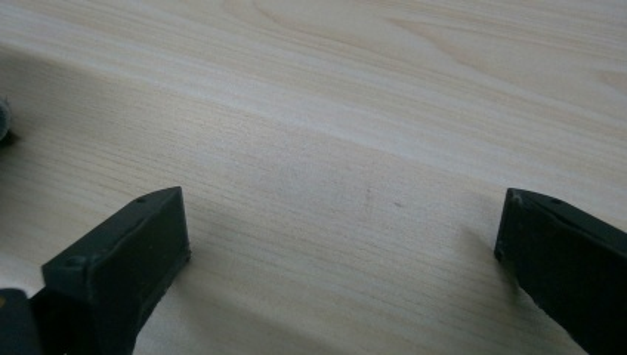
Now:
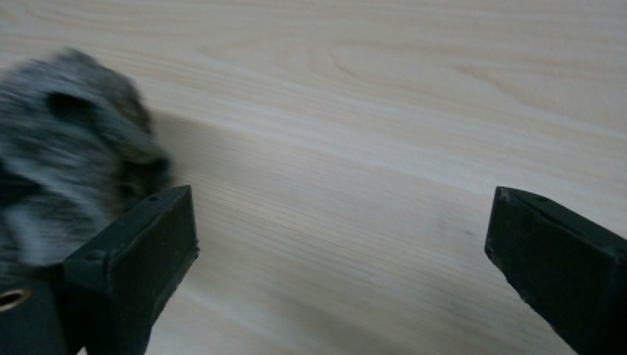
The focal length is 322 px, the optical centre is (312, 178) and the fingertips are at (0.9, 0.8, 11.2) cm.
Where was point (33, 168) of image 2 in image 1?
out of view
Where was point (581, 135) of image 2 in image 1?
[516, 100]
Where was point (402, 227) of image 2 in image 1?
[323, 197]
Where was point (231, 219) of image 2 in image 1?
[102, 188]
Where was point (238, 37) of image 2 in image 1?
out of view
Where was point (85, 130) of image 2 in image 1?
out of view
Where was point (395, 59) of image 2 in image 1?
[325, 7]
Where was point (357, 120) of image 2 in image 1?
[275, 72]
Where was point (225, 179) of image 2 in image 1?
[98, 137]
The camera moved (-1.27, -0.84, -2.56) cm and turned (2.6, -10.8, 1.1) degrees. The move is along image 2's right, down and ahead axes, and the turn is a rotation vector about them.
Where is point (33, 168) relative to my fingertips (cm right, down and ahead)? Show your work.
In image 1: out of view, so can't triangulate
Depth by eye ≈ 11.2 cm
Right of the camera = (x - centre x) · depth / focal length = (33 - 312) · 11.2 / 322 = -9.7 cm
Down from the camera = (y - centre y) · depth / focal length = (168 - 178) · 11.2 / 322 = -0.3 cm
From the fingertips = (right, down, depth) - fingertips = (-9.7, -0.3, 11.2) - (0.9, 0.8, 11.2) = (-10.6, -1.1, 0.0) cm
Would closing now pinch that exact spot? no
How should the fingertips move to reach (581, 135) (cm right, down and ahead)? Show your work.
In image 1: (516, 100)
Lens distortion: small
With the camera's turn undone = (516, 100) rotated by (-2.6, 10.8, -1.1) degrees = (609, 99)
Parallax in y = 99 - 135 = -36 px
Pixels from centre = 99 - 178 = -79 px
Depth = (focal length · move down - pixels from centre · move ahead) / parallax = (322 · (-0.84) - (-79) · (-2.56)) / (-36) = (-270.48 - 202.24) / (-36) = -472.72 / (-36) = 13.1 cm
Right of the camera ≈ 11.1 cm
Down from the camera ≈ -1.8 cm
From the fingertips = (right, down, depth) - fingertips = (11.1, -1.8, 13.1) - (0.9, 0.8, 11.2) = (10.2, -2.6, 1.9) cm
Would closing now pinch that exact spot? no
